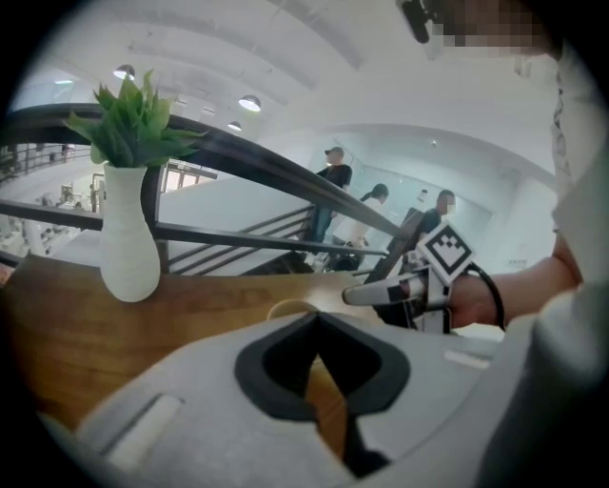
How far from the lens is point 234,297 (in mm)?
264

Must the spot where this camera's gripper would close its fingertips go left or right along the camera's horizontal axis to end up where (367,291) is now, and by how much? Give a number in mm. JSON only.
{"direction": "right", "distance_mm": 73}

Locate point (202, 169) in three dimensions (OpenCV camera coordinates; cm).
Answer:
(-532.2, -342.9, 547.8)

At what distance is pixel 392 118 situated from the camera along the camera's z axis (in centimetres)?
134.5

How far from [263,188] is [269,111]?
4907 mm

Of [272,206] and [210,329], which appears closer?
[210,329]

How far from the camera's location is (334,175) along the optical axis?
1.84m

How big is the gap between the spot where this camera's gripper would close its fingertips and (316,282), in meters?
0.35

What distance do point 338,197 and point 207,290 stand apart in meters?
0.46

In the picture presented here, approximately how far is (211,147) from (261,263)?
2.18 meters

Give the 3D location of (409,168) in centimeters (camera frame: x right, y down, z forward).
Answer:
(239.7, -179.9, 296.3)

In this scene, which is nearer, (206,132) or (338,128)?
(206,132)

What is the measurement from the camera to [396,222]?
3.17m

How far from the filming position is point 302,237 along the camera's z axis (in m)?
2.44

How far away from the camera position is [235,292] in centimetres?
27.7

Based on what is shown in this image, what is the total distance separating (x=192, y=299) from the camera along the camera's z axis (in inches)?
8.20

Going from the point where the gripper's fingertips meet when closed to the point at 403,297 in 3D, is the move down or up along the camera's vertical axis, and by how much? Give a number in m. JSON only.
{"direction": "down", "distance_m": 0.027}

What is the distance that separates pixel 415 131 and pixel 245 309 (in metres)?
2.19

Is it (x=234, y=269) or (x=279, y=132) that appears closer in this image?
(x=234, y=269)

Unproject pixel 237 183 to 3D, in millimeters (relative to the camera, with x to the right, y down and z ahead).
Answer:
(-933, -704, 1586)

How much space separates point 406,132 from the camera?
4.403 ft

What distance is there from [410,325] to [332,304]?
0.23 meters

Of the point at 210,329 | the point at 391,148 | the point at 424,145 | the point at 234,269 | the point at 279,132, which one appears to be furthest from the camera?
the point at 279,132

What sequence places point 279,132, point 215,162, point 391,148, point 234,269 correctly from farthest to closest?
point 279,132, point 391,148, point 234,269, point 215,162

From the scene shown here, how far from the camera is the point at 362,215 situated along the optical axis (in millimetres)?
631

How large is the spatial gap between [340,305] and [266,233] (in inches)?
74.69

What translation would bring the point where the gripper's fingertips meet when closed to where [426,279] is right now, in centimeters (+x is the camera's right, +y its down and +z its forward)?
(15.5, 0.3, 6.1)
